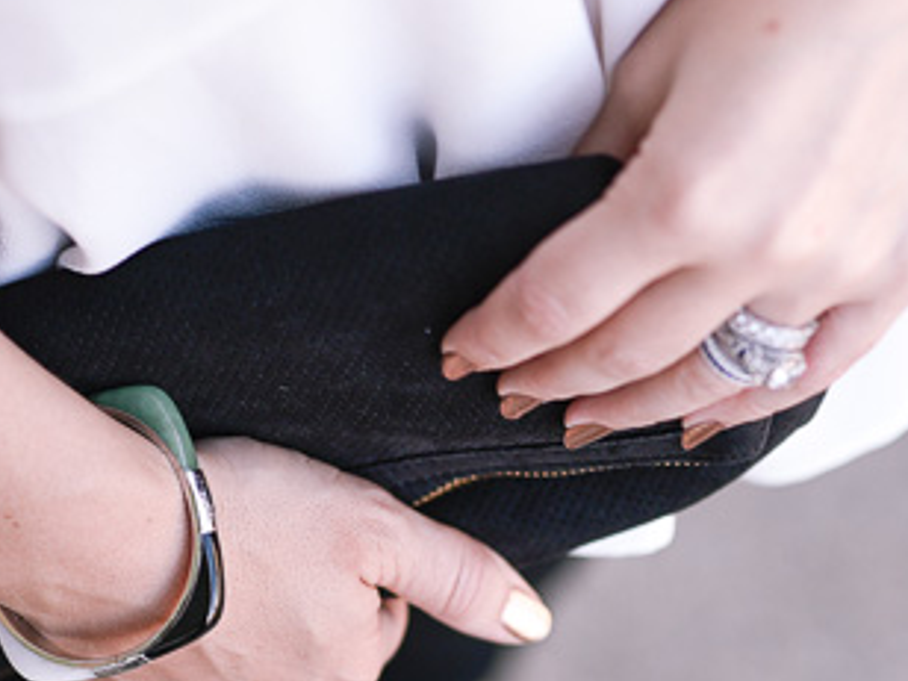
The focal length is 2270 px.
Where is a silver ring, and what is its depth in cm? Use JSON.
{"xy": [759, 352], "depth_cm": 54.5}
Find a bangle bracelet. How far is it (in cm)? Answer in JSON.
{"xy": [196, 576], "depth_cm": 55.6}
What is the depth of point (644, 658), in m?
1.07
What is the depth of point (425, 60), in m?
0.54
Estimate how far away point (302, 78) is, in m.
0.53
